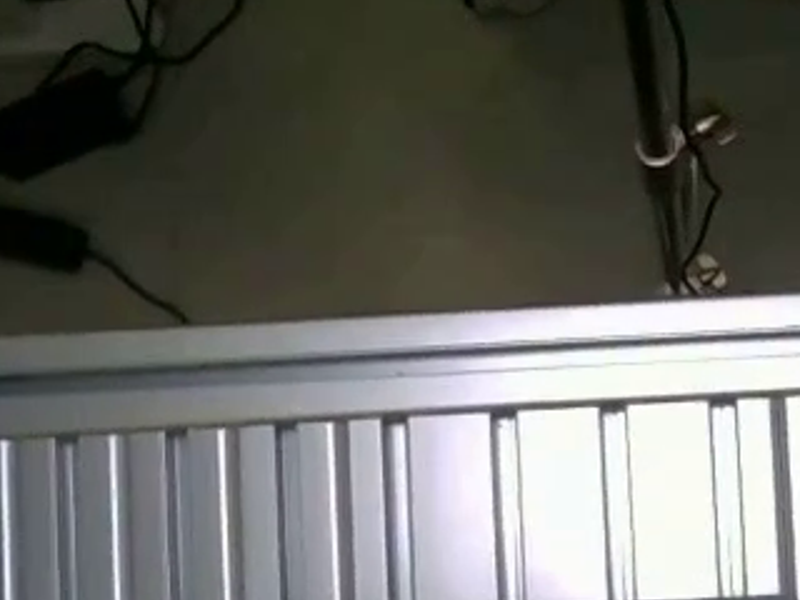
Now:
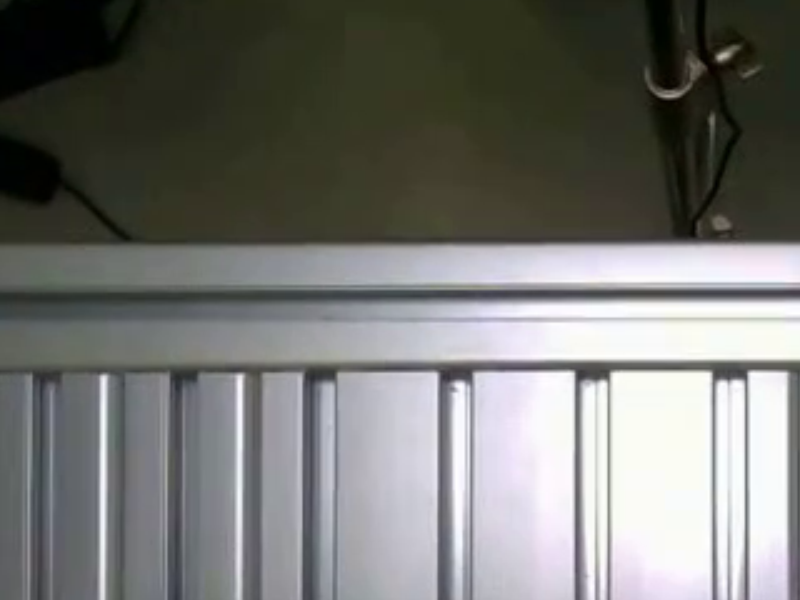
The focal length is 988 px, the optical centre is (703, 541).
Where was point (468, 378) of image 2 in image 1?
[513, 416]
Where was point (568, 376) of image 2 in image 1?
[593, 411]
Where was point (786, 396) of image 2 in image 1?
[769, 418]
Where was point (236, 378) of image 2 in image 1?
[327, 426]
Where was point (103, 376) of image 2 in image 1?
[221, 430]
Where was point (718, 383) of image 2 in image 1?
[713, 410]
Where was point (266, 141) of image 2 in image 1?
[278, 202]
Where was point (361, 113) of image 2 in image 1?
[365, 172]
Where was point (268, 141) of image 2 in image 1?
[280, 202]
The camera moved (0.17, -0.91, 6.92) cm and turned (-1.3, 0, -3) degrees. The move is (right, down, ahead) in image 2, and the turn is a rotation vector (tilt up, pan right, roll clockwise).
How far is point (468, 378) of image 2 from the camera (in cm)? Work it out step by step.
In image 1: (513, 416)
Lens distortion: small
Corrected for the turn = (513, 416) rotated by (1.3, 0, 3) degrees = (520, 383)
Disparity in x = 520 − 468 = 52 px
Pixels from centre = 520 − 703 = -183 px
Depth = (focal length × move right − pixels from centre × move ahead) ÷ disparity = (988 × 0.17 − (-183) × 6.92) ÷ 52 = (167.96 − (-1266.36)) ÷ 52 = 1434.32 ÷ 52 = 27.6 cm
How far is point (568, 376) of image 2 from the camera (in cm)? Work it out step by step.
In image 1: (593, 411)
Lens distortion: small
Corrected for the turn = (593, 411) rotated by (1.3, 0, 3) degrees = (600, 383)
Disparity in x = 600 − 568 = 32 px
Pixels from centre = 600 − 703 = -103 px
Depth = (focal length × move right − pixels from centre × move ahead) ÷ disparity = (988 × 0.17 − (-103) × 6.92) ÷ 32 = (167.96 − (-712.76)) ÷ 32 = 880.72 ÷ 32 = 27.5 cm
